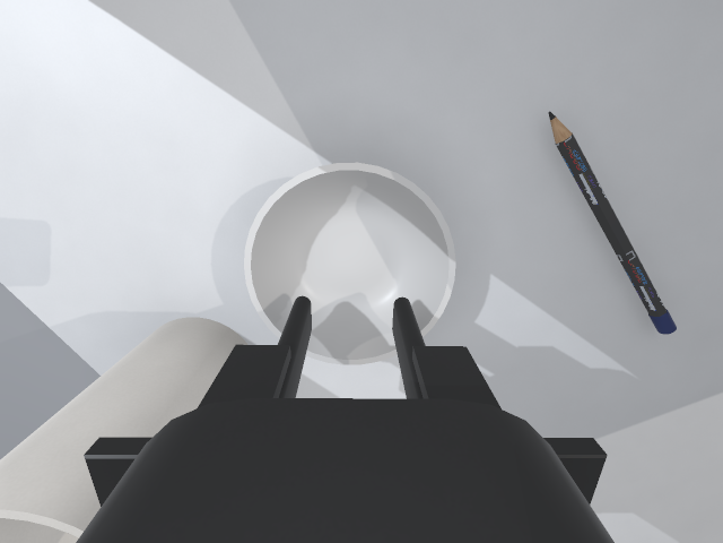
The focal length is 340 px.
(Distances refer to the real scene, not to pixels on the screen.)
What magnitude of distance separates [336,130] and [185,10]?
0.259 ft

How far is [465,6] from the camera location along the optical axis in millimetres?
147

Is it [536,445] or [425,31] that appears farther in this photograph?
[425,31]

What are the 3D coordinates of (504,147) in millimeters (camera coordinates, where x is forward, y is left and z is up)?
(165, -69, 60)

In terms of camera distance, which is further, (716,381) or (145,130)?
(716,381)

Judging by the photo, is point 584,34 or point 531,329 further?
point 531,329

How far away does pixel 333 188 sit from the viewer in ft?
0.508

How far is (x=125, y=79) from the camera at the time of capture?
15.4 centimetres

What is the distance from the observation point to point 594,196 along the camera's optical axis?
164 mm

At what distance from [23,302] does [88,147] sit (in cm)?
9.6

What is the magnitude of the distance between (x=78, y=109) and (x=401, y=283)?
6.79 inches

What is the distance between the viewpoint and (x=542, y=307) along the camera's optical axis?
0.190 metres

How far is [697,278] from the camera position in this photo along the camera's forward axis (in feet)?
0.613

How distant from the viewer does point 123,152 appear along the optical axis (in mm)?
163

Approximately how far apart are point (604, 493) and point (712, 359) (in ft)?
0.369

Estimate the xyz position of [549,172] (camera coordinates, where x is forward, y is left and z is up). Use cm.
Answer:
(16.9, -9.3, 4.9)

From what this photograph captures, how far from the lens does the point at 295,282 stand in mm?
175
